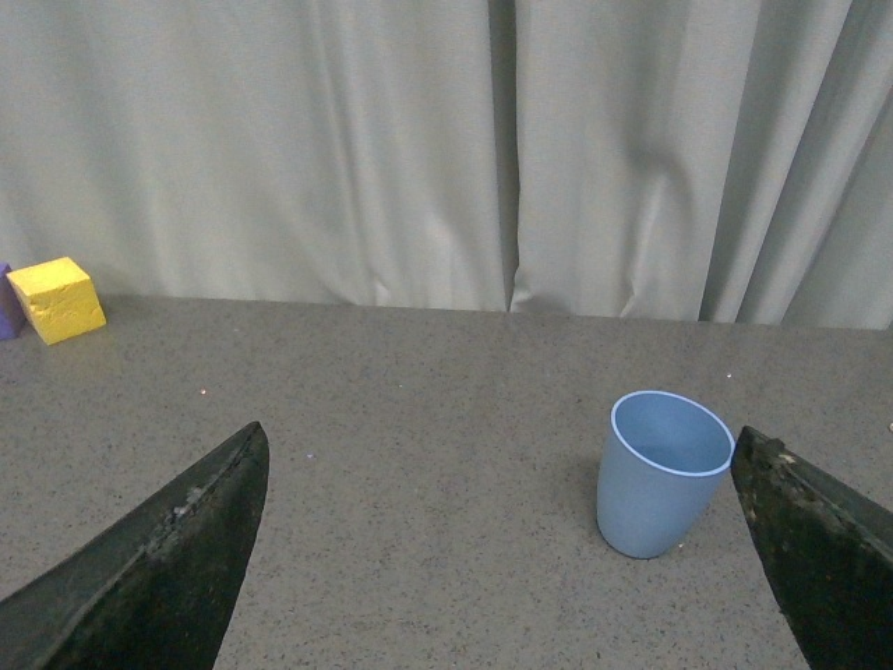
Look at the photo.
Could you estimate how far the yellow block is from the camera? 0.553 m.
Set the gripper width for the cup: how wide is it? About 0.073 m.
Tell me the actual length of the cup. Estimated 0.119 m.
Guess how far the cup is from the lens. Its depth is about 0.332 m.
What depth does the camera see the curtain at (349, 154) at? Depth: 0.567 m.
